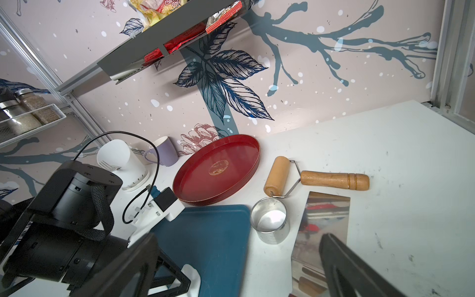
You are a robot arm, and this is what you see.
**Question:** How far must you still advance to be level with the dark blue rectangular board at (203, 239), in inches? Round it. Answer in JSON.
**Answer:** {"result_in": 7}

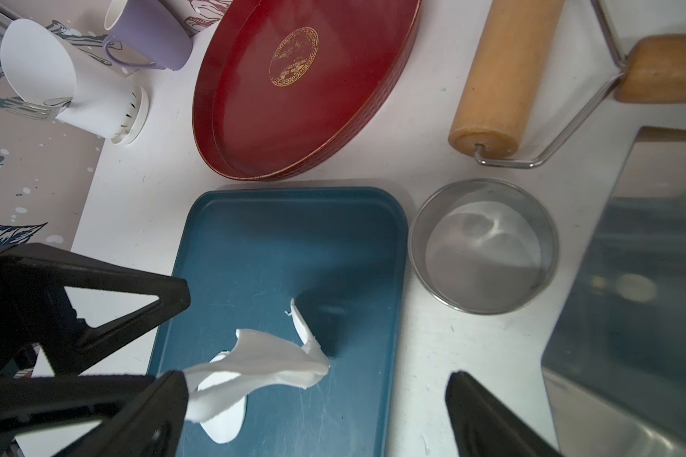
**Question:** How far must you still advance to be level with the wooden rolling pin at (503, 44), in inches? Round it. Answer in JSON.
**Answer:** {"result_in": 5}

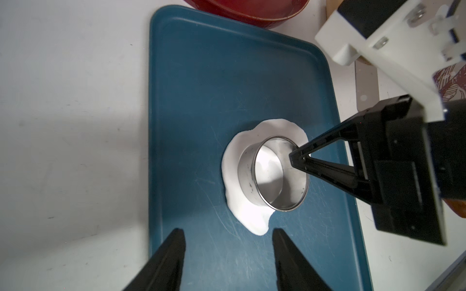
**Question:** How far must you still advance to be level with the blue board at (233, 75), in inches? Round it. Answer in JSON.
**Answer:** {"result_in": 6}

